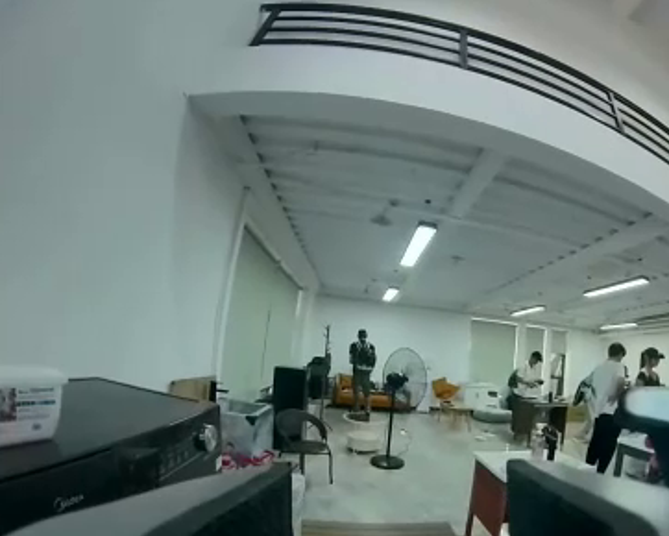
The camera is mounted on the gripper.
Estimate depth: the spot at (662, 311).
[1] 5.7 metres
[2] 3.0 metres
2

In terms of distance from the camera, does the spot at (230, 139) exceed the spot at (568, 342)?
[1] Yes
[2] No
2

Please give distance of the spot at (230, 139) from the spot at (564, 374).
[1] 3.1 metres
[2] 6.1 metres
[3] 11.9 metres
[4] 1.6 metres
2

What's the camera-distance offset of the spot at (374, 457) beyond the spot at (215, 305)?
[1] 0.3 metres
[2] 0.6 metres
2

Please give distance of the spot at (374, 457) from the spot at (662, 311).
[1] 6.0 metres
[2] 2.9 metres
1

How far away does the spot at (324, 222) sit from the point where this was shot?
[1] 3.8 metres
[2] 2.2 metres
1

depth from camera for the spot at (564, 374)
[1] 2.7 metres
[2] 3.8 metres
2

